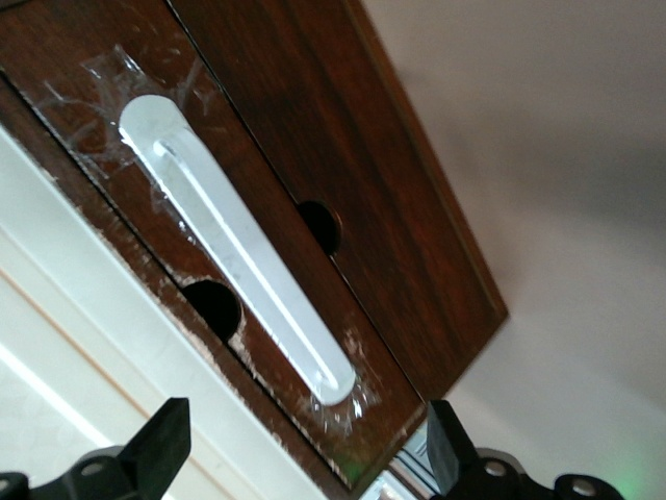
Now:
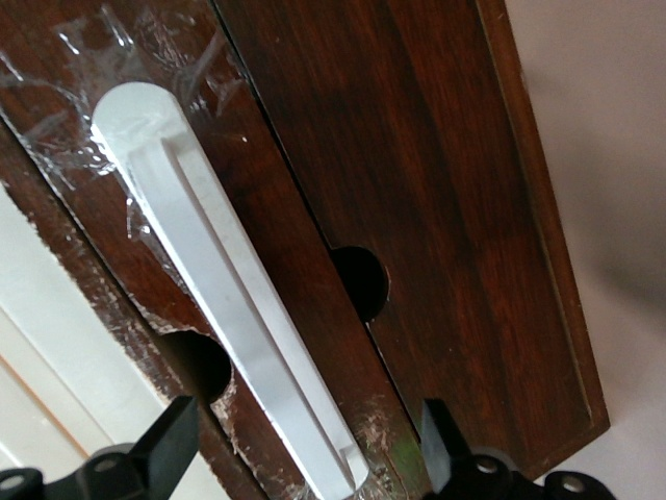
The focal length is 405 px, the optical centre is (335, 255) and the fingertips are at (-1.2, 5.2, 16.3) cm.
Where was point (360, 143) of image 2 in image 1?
[303, 126]
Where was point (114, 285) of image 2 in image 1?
[145, 250]
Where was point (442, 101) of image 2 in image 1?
[351, 94]
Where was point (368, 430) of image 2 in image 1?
[348, 343]
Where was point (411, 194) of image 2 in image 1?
[343, 159]
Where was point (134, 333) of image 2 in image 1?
[165, 287]
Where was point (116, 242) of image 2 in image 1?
[143, 215]
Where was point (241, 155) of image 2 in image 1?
[225, 142]
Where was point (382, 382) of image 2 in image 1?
[350, 302]
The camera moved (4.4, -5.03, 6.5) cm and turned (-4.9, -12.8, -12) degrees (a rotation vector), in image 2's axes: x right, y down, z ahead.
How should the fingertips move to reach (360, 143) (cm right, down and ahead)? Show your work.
In image 1: (303, 126)
Lens distortion: small
With the camera's turn undone = (303, 126) rotated by (4.9, 12.8, 12) degrees = (427, 90)
Shift in x = 427 - 360 = 67 px
Pixels from centre = 427 - 335 = 92 px
Depth = (focal length * move right - pixels from centre * move ahead) / shift = (405 * 4.4 - 92 * 6.5) / 67 = (1782 - 598) / 67 = 1184 / 67 = 17.7 cm
Right of the camera = (x - centre x) * depth / focal length = (360 - 335) * 17.7 / 405 = 1.1 cm
Down from the camera = (y - centre y) * depth / focal length = (143 - 255) * 17.7 / 405 = -4.9 cm
From the fingertips = (right, down, depth) - fingertips = (1.1, -4.9, 17.7) - (-1.2, 5.2, 16.3) = (2.3, -10.1, 1.4) cm
Would closing now pinch that exact spot? no
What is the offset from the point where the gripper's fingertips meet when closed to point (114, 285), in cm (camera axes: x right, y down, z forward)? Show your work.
In image 1: (145, 250)
Lens distortion: small
With the camera's turn undone = (145, 250) rotated by (4.9, 12.8, 12) degrees = (253, 189)
Shift in x = 253 - 114 = 139 px
Pixels from centre = 253 - 335 = -82 px
Depth = (focal length * move right - pixels from centre * move ahead) / shift = (405 * 4.4 - (-82) * 6.5) / 139 = (1782 - (-533)) / 139 = 2315 / 139 = 16.7 cm
Right of the camera = (x - centre x) * depth / focal length = (114 - 335) * 16.7 / 405 = -9.1 cm
Down from the camera = (y - centre y) * depth / focal length = (285 - 255) * 16.7 / 405 = 1.2 cm
From the fingertips = (right, down, depth) - fingertips = (-9.1, 1.2, 16.7) - (-1.2, 5.2, 16.3) = (-7.9, -4.0, 0.4) cm
Would closing now pinch that exact spot? no
